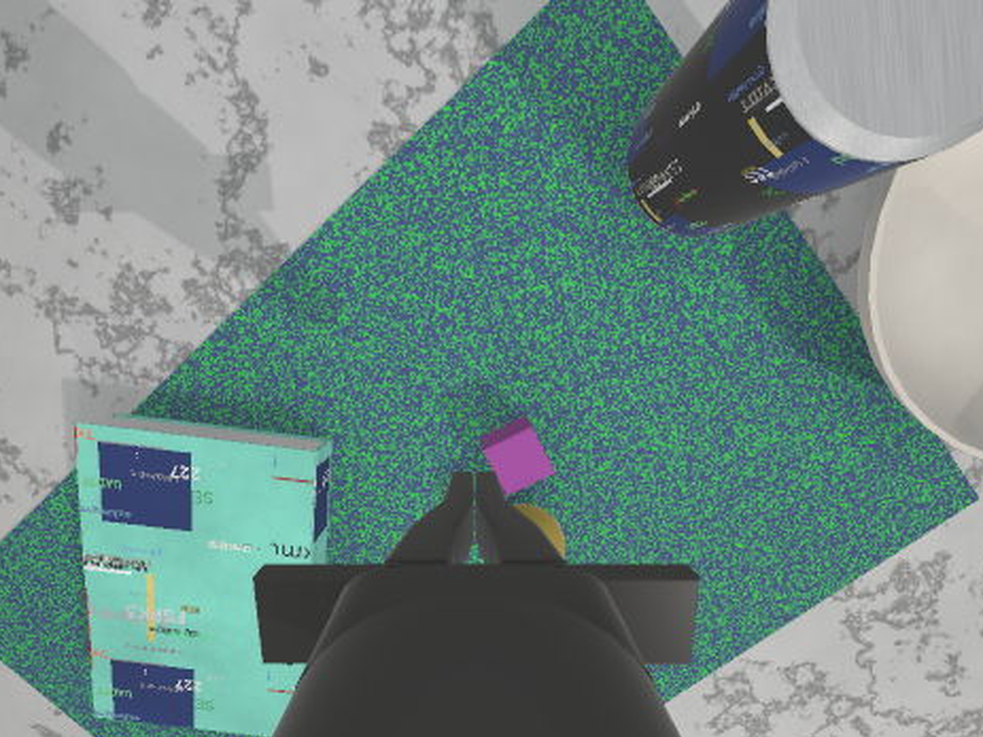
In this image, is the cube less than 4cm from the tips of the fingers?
No.
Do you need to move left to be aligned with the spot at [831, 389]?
No.
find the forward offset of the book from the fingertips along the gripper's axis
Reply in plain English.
The book: 6.1cm.
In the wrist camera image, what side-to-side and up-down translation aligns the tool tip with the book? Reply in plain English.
Shift 15.5cm left and 6.7cm down.
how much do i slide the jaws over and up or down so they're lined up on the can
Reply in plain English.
The move is 8.6cm right and 11.7cm up.
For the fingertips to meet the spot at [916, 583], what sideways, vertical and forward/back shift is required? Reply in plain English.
The fingertips need to go 26.6cm right, 9.1cm down and 8.3cm forward.
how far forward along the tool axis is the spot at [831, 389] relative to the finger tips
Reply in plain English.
8.2cm from the fingertips.
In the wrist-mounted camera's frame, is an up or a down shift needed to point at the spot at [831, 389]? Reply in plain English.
Go up to aim at the spot at [831, 389].
